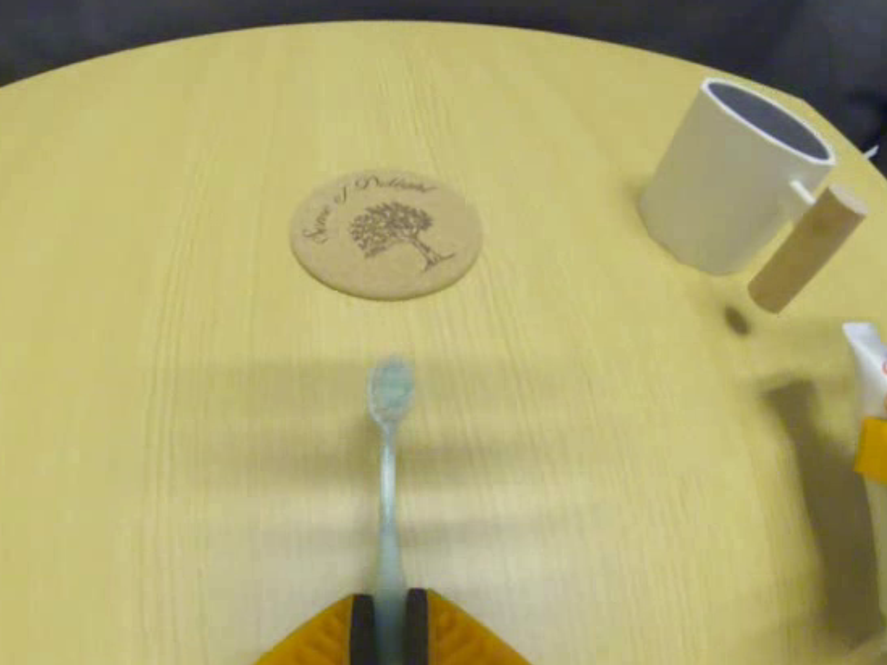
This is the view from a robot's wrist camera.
[request] How far is the coaster at (385, 233) away from the white cup at (745, 168) in cm?
[reply] 19.3 centimeters.
[request] Give me the width of the coaster at (385, 233), please. Report lengths in cm.
[reply] 9.8 centimeters.
[request] The white cup at (745, 168) — depth in cm?
[reply] 18.8 centimeters.
[request] How far from the camera would you say the coaster at (385, 233) is in cm?
[reply] 25.3 centimeters.
